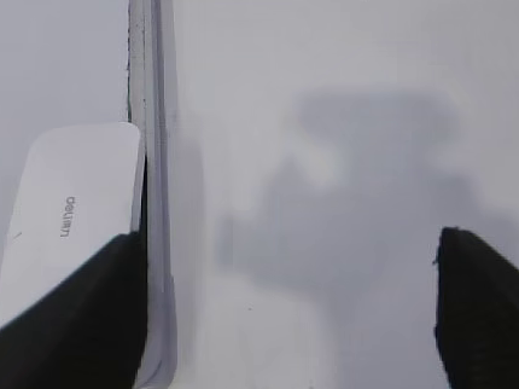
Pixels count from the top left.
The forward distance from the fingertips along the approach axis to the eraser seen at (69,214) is 0.16 m.
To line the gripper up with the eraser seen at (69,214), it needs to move 0.11 m left.
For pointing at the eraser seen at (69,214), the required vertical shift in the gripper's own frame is down.
